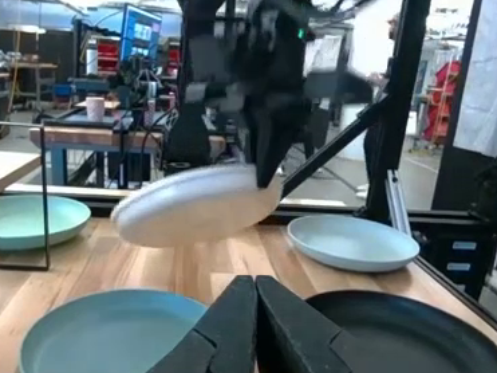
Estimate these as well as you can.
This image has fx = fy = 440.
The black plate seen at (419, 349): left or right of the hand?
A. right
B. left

A. right

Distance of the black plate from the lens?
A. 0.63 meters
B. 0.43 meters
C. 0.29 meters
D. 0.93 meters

B. 0.43 meters

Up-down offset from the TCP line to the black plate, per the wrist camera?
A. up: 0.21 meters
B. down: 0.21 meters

B. down: 0.21 meters

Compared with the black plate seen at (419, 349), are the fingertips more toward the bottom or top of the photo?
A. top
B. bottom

A. top

